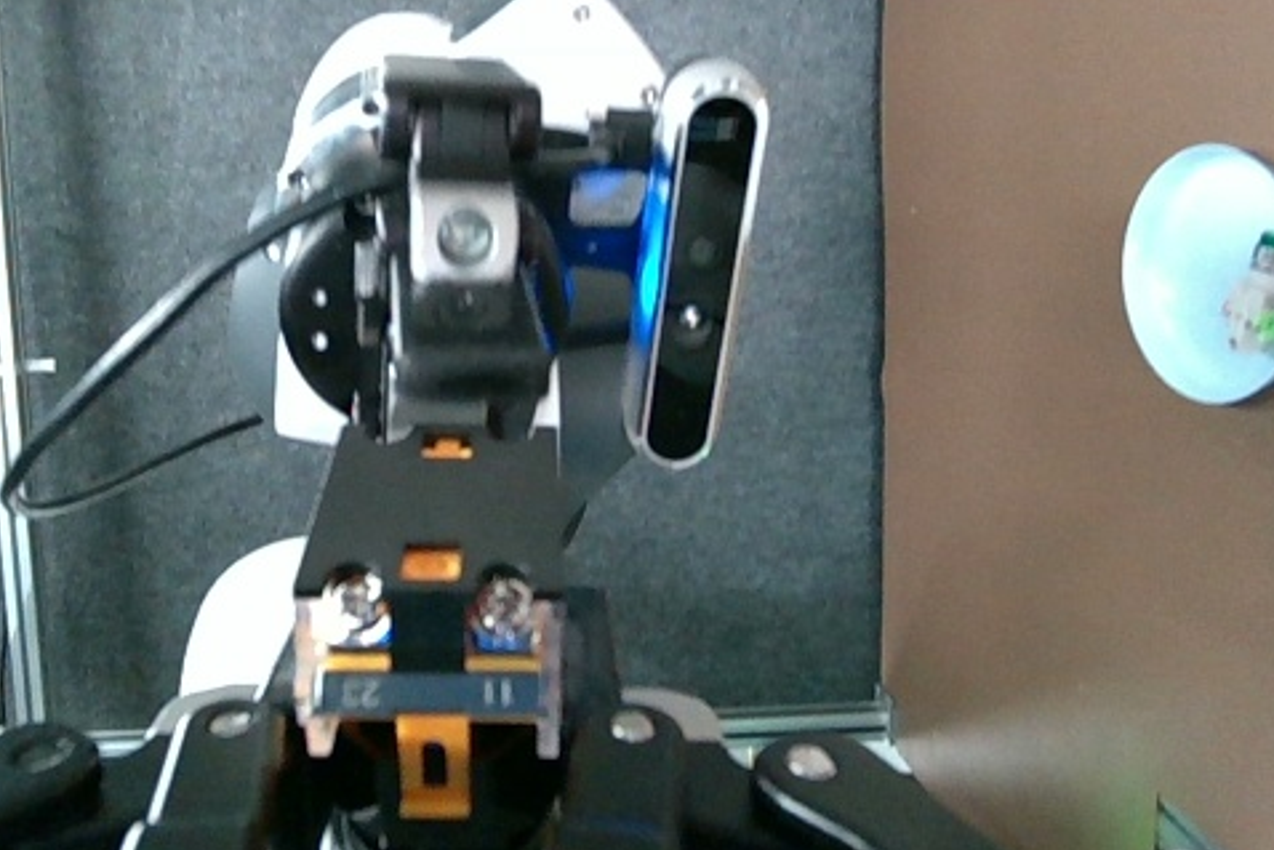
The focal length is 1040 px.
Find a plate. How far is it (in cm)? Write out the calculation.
Pixel: (1222, 243)
Endpoints: (1222, 145), (1222, 403)
Span in pixels = 403 - 145 = 258 px
Actual span ≈ 18.4 cm
Distance = focal length × actual span / span in pixels = 1040 × 18.4 / 258 = 74.2 cm
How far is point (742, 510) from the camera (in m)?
1.45
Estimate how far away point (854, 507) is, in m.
1.44
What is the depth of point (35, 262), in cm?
139.2
